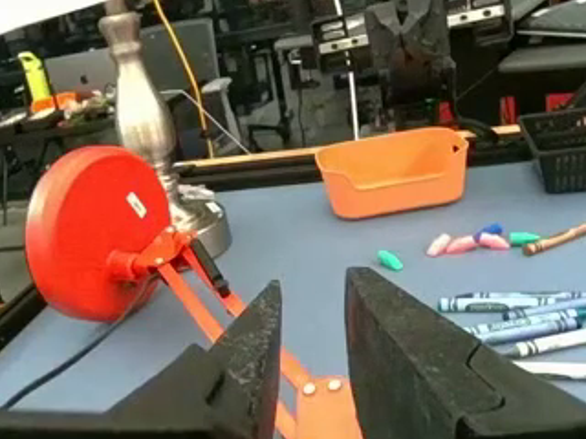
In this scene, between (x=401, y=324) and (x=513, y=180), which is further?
(x=513, y=180)

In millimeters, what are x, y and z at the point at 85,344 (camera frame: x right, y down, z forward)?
(-170, 102, 474)

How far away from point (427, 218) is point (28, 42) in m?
2.584

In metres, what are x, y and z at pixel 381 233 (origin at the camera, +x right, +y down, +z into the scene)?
(0.085, 0.013, 0.592)

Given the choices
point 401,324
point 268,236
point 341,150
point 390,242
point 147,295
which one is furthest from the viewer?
point 341,150

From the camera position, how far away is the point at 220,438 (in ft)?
0.114

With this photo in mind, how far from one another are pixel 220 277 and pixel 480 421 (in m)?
0.370

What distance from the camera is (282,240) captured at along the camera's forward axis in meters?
0.610

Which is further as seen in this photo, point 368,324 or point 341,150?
point 341,150

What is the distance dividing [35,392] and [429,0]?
45.4 centimetres

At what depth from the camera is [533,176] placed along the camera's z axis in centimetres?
66.9

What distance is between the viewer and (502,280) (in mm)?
474

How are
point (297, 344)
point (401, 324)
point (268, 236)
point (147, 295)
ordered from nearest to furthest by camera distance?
point (401, 324) → point (297, 344) → point (147, 295) → point (268, 236)

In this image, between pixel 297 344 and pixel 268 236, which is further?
pixel 268 236

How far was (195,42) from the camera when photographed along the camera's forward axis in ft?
9.919

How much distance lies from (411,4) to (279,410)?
14.98 inches

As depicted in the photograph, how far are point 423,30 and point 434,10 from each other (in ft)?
0.066

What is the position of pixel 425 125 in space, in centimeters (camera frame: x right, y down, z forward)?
(15.6, -11.3, 71.9)

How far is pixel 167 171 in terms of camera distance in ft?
1.960

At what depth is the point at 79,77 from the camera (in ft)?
8.095

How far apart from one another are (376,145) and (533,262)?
25.0cm

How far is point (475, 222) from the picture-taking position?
582 mm

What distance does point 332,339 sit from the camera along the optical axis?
0.434 meters
